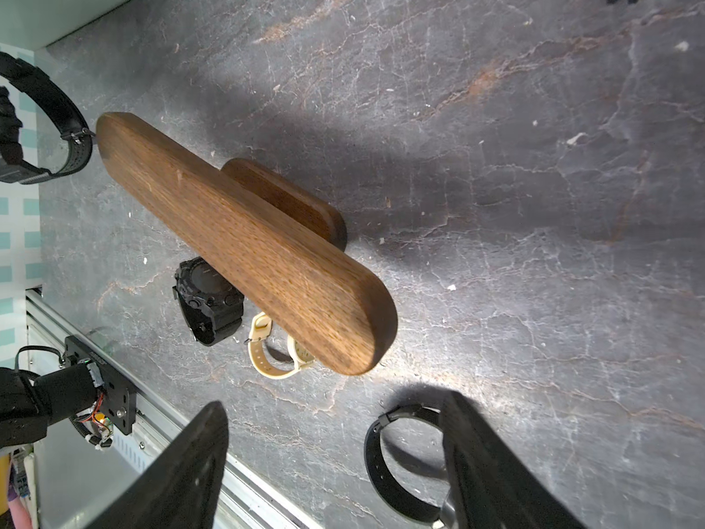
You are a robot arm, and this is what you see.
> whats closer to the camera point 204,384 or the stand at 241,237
The stand at 241,237, by the look of it.
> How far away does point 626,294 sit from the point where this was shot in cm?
16 cm, roughly.
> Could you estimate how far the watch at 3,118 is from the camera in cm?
Somewhere near 16 cm.
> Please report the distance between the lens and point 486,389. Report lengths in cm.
The camera is 19 cm from point 486,389.
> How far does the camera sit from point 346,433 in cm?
Around 24 cm.
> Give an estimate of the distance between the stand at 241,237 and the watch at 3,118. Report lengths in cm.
The distance is about 16 cm.
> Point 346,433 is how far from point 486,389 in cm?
Just about 11 cm.
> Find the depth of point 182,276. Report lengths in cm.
About 24 cm from the camera.
